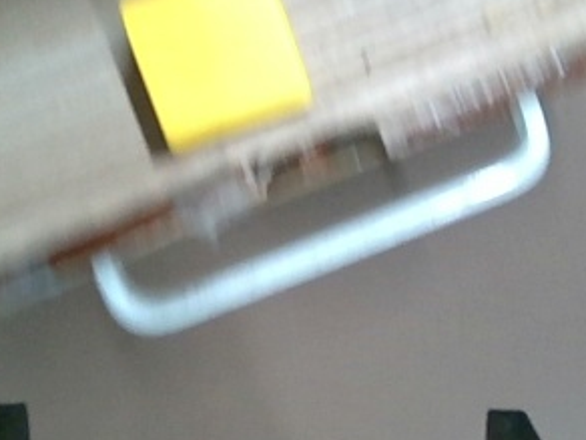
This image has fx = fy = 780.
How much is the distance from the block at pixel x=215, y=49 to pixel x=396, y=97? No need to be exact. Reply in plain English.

It comes to 6 centimeters.

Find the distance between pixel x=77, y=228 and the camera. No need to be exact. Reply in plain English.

25 centimeters or so.

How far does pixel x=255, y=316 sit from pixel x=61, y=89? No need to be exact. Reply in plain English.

It's about 18 centimeters.

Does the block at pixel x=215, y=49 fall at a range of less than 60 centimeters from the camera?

Yes.

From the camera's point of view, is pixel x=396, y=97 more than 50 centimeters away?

No.

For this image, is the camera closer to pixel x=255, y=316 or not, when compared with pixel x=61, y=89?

No.

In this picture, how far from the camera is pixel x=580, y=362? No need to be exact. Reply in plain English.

Around 45 centimeters.

